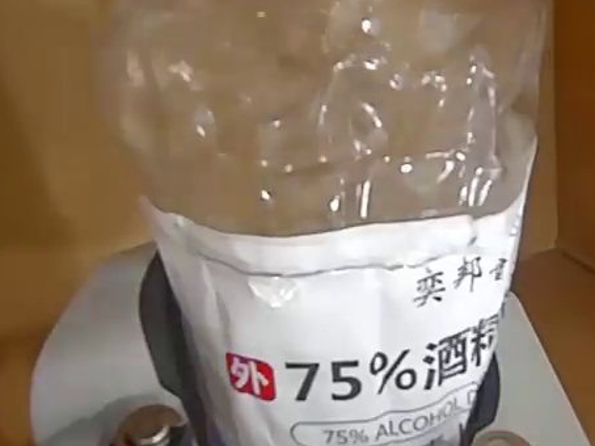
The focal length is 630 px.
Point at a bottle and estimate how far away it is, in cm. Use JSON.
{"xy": [324, 53], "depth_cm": 7.1}
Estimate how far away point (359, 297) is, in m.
0.081
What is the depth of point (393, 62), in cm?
7.1
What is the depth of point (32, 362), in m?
0.266
